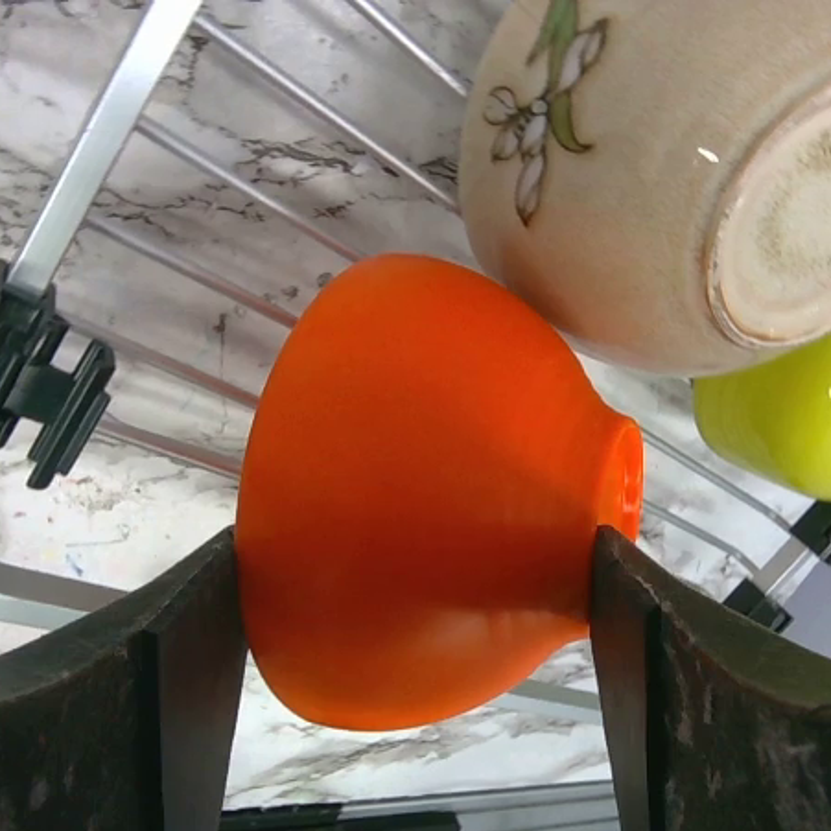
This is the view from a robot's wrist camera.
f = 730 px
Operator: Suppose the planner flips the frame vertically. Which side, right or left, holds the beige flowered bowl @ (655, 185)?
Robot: right
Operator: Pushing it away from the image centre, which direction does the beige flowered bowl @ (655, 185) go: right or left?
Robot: right
